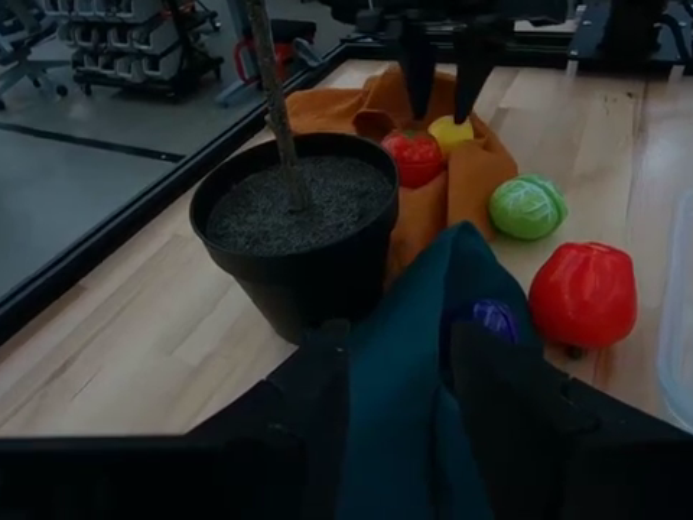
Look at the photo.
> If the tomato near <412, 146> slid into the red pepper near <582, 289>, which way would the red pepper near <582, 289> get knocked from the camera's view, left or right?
Right
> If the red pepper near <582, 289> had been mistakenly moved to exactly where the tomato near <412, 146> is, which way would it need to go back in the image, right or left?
Right
